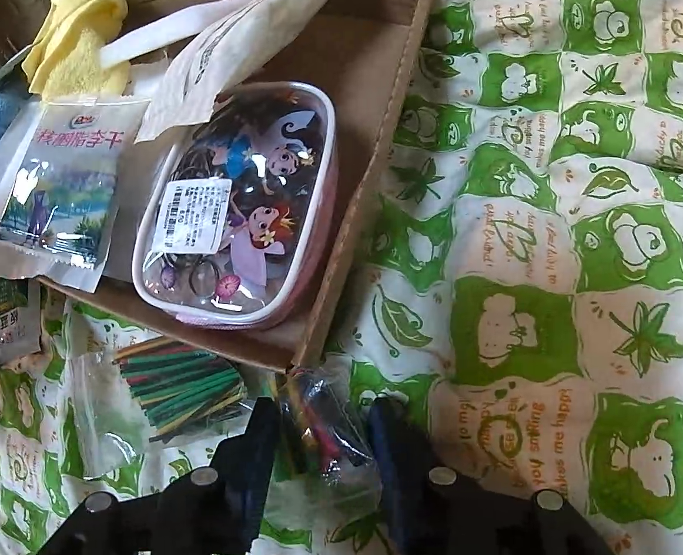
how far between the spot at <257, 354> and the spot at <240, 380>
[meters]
The distance is about 0.016 meters.
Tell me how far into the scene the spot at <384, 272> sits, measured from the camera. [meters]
It's 0.128 meters away.
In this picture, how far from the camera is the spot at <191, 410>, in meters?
I'd say 0.125 meters.
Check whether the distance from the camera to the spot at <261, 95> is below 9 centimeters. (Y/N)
N.
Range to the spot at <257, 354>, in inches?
4.8 inches from the camera.
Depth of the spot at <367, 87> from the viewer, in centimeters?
Estimated at 16.4 centimeters.
